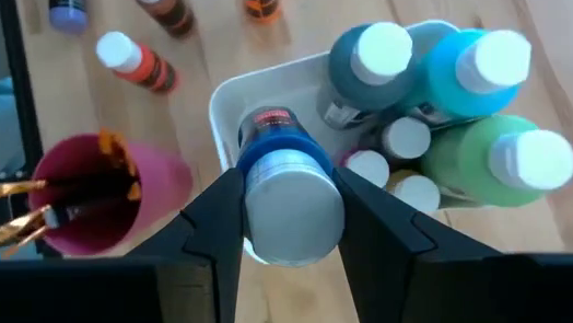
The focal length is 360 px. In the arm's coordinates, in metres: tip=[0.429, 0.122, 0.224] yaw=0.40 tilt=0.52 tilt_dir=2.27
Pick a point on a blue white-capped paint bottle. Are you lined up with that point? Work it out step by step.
Blue white-capped paint bottle: at (270, 134)
Where the gripper would land: (296, 185)
Offset right in the image ≈ -0.008 m
Offset up in the image ≈ 0.017 m
Image right, in the arm's axes = (cos(yaw), sin(yaw)) = (cos(0.40), sin(0.40)) = (0.921, 0.389)
Image up, in the arm's axes = (-sin(yaw), cos(yaw)) = (-0.389, 0.921)
Move = offset right × image right + offset up × image up = -0.008 × (0.921, 0.389) + 0.017 × (-0.389, 0.921) = (-0.014, 0.013) m
New position = tip + move = (0.429, 0.122) + (-0.014, 0.013) = (0.415, 0.135) m
Distance to move = √((-0.014)² + 0.013²) = 0.019 m
Lined up (within 0.02 m)? 0.019 < 0.02, so yes
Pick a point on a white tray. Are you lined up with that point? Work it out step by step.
White tray: at (242, 95)
Where the gripper would land: (296, 185)
Offset right in the image ≈ -0.059 m
Offset up in the image ≈ 0.069 m
Image right, in the arm's axes = (cos(yaw), sin(yaw)) = (cos(0.40), sin(0.40)) = (0.921, 0.389)
Image up, in the arm's axes = (-sin(yaw), cos(yaw)) = (-0.389, 0.921)
Move = offset right × image right + offset up × image up = -0.059 × (0.921, 0.389) + 0.069 × (-0.389, 0.921) = (-0.081, 0.041) m
New position = tip + move = (0.429, 0.122) + (-0.081, 0.041) = (0.348, 0.163) m
Distance to move = √((-0.081)² + 0.041²) = 0.091 m
Lined up (within 0.02 m)? 0.091 ≥ 0.02, so no
